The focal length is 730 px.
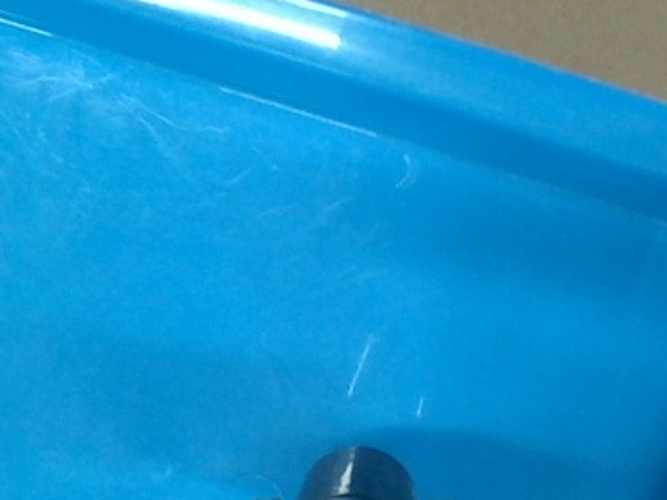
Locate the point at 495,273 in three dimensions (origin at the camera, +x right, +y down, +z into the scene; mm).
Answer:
(42, 6, 187)

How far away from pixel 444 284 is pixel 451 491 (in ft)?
0.195

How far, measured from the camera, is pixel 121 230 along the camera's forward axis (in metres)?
0.201

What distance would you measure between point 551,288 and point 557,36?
63 mm

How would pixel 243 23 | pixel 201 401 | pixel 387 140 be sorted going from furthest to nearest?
pixel 201 401 → pixel 387 140 → pixel 243 23

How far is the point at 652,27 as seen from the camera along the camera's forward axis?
174 mm

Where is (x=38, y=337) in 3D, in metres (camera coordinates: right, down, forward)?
(-0.082, 0.025, 0.210)

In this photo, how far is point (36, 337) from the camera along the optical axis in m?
0.210

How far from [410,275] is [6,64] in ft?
0.387

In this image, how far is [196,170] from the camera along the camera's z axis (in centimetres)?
19.5

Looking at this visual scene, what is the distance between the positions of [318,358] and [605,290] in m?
0.078

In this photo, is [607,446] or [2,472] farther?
[2,472]

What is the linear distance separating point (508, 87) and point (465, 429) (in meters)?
0.094

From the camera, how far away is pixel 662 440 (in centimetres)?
18.7

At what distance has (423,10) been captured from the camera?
0.596 feet

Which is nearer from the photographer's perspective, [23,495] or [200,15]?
[200,15]

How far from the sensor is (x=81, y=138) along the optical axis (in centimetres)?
19.9

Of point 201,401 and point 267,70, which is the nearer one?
point 267,70

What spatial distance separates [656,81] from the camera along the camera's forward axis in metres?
0.175

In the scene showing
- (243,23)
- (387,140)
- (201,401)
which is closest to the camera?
(243,23)

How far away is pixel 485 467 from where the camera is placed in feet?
0.643

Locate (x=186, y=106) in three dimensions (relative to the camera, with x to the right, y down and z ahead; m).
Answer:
(-0.037, -0.036, 0.193)

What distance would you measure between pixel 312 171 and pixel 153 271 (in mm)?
52
